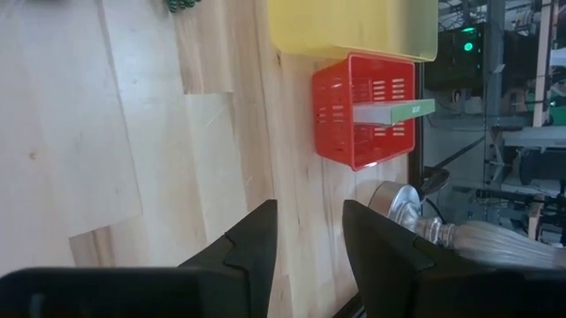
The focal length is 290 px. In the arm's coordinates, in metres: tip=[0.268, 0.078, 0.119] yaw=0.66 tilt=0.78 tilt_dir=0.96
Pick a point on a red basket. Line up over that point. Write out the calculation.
Red basket: at (334, 113)
Where the gripper would land: (166, 165)
Gap right in the image: about 0.157 m
Gap up in the image: about 0.039 m
Image right, in the arm's axes = (cos(yaw), sin(yaw)) = (cos(0.66), sin(0.66)) = (0.790, 0.613)
Image up, in the arm's axes = (-sin(yaw), cos(yaw)) = (-0.613, 0.790)
Move = gap right * image right + gap up * image up = 0.157 * (0.790, 0.613) + 0.039 * (-0.613, 0.790) = (0.100, 0.127) m
Goal = tip + move = (0.268, 0.078) + (0.100, 0.127) = (0.368, 0.205) m
Length of the move = sqrt(0.100^2 + 0.127^2) = 0.162 m
Lined up before moving (within 0.02 m)? 0.162 >= 0.02, so no
